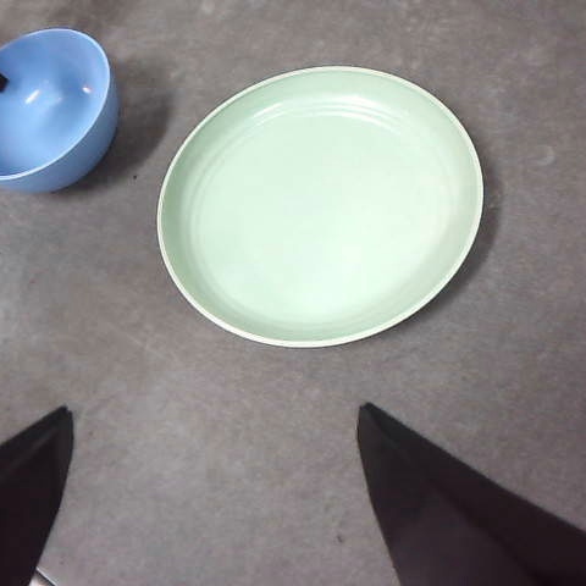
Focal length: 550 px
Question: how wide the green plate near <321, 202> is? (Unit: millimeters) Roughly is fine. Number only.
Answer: 198

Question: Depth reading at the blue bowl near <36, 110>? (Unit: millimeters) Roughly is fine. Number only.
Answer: 455

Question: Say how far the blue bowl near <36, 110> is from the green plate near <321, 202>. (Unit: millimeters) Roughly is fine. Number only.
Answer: 252

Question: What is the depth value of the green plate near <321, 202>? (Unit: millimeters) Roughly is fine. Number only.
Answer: 365

